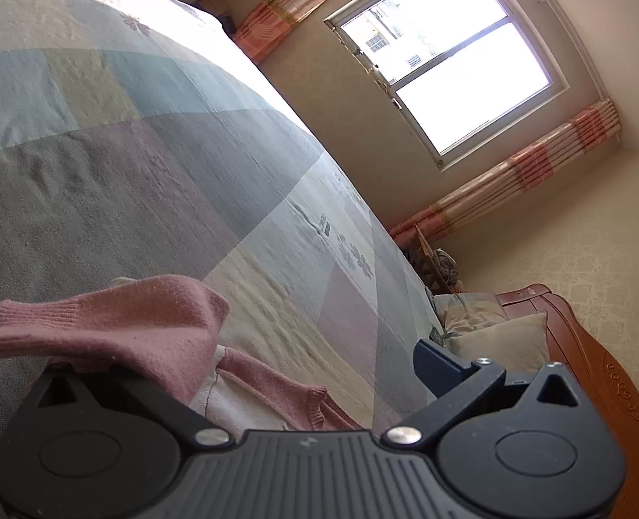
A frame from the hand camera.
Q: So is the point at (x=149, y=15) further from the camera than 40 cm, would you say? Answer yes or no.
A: yes
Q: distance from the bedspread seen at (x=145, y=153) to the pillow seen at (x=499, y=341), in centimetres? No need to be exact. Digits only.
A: 114
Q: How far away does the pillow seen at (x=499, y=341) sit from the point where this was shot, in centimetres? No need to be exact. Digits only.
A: 99
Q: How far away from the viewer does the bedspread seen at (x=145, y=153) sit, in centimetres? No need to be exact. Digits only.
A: 35
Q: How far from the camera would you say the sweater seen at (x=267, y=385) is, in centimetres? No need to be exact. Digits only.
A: 32
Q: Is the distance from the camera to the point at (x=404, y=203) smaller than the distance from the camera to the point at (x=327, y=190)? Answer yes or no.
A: no
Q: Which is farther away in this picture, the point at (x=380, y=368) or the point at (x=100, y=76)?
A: point at (x=380, y=368)
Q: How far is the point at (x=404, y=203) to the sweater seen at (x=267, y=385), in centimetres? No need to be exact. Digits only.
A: 214
